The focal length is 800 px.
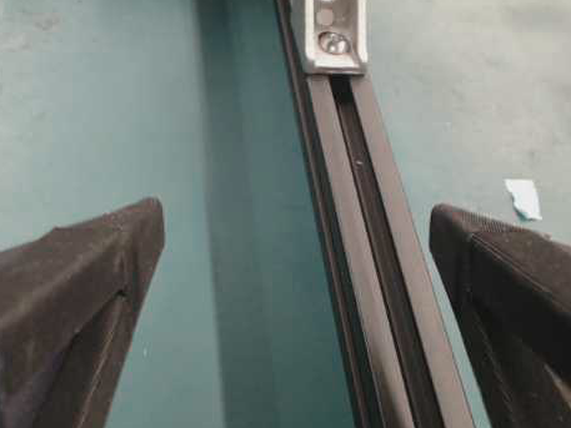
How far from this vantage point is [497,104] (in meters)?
0.295

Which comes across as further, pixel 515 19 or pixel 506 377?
pixel 515 19

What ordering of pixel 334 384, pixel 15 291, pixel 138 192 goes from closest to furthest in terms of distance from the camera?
1. pixel 15 291
2. pixel 334 384
3. pixel 138 192

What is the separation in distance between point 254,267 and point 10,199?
0.243 feet

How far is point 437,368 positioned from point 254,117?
12.6 cm

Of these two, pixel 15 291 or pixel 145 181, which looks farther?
pixel 145 181

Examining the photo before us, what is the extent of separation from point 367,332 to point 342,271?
21 mm

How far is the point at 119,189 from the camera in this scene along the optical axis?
9.44 inches

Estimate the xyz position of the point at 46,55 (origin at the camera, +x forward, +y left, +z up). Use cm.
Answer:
(27.6, 8.4, 5.6)

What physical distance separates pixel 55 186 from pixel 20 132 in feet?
0.086

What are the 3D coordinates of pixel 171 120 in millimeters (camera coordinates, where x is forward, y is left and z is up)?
(263, 38, 31)

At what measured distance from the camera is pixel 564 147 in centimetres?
28.3

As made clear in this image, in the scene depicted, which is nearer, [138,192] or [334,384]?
[334,384]

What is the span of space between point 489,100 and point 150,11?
0.133m

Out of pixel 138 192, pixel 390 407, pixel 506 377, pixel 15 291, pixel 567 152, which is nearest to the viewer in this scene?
pixel 15 291

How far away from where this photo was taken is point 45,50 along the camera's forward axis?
27.8 centimetres

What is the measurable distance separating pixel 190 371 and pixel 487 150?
13.5cm

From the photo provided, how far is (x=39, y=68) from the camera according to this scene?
271mm

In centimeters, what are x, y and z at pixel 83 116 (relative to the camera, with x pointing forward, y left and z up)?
(25.8, 6.6, 3.2)

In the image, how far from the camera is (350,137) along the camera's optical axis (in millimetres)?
225

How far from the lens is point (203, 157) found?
0.254 metres

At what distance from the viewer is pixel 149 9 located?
30.2 centimetres

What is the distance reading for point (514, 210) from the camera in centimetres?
25.9
